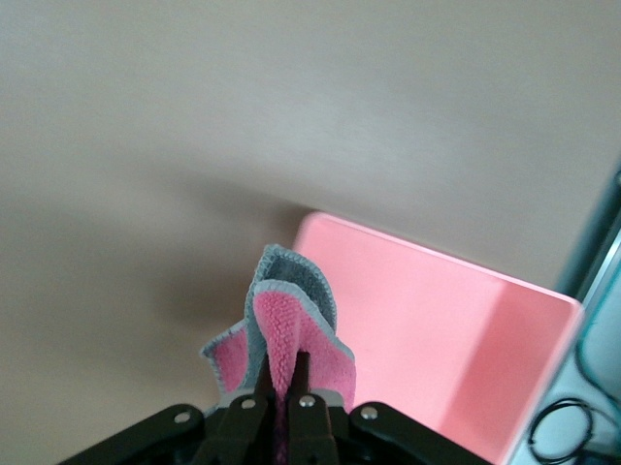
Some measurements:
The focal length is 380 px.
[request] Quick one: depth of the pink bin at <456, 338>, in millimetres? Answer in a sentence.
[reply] From the lens, the pink bin at <456, 338> is about 419 millimetres away.
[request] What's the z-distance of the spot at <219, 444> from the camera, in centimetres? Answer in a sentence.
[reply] The distance from the camera to the spot at <219, 444> is 9.0 centimetres.
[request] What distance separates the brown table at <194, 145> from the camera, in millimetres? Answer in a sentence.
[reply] The estimated depth of the brown table at <194, 145> from the camera is 377 millimetres.
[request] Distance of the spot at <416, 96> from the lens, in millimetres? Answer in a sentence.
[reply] In camera coordinates, the spot at <416, 96> has a depth of 370 millimetres.
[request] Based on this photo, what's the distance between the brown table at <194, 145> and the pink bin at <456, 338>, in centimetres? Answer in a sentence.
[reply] The direct distance between the brown table at <194, 145> and the pink bin at <456, 338> works out to 35.1 centimetres.
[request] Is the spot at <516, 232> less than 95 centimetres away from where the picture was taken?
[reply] Yes
